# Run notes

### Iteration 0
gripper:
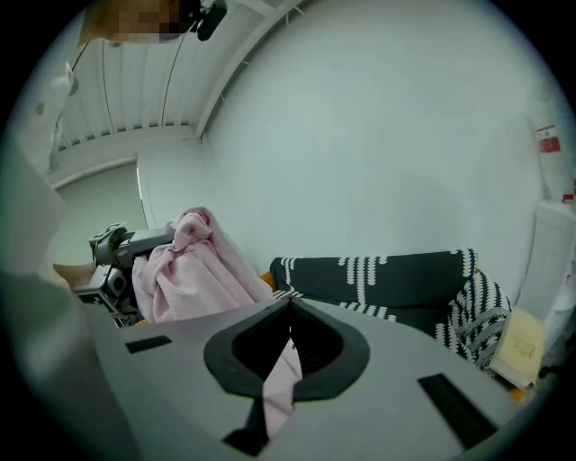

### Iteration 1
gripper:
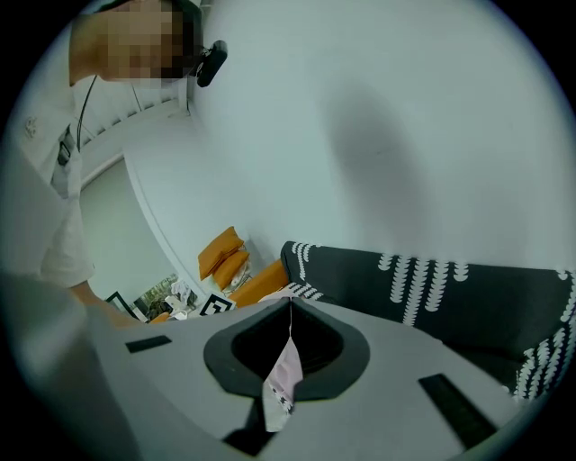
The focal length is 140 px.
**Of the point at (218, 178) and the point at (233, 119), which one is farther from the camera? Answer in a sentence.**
The point at (218, 178) is more distant.

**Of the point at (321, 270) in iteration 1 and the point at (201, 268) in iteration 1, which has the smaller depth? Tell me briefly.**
Closer: the point at (321, 270) in iteration 1

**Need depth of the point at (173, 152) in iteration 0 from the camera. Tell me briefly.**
Maybe 143.2 centimetres.

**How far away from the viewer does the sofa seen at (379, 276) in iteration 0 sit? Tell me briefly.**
Close to 67.1 centimetres.

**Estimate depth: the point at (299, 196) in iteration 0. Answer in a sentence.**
The point at (299, 196) in iteration 0 sits about 97.8 centimetres away.

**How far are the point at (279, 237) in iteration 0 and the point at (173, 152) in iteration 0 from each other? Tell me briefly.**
196.9 centimetres or so.

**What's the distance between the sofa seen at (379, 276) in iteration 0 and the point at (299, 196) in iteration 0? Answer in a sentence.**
They're about 73.5 centimetres apart.

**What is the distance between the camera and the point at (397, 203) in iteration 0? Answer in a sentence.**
The camera is 58.7 centimetres from the point at (397, 203) in iteration 0.

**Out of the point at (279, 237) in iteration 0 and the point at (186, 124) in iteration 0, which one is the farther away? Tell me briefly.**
Looks like the point at (186, 124) in iteration 0.

